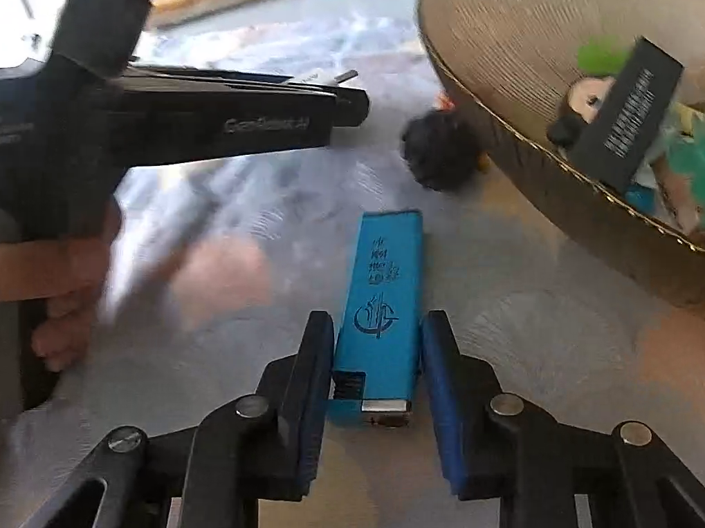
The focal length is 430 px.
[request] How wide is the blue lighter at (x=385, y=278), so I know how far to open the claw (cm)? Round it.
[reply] approximately 2 centimetres
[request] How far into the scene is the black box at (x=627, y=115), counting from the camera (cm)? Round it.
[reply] approximately 13 centimetres
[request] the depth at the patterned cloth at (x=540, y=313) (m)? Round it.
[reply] approximately 0.13 metres
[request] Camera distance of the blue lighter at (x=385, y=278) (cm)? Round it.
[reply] approximately 13 centimetres
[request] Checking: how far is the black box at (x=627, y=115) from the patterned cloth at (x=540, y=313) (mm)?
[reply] approximately 75 millimetres
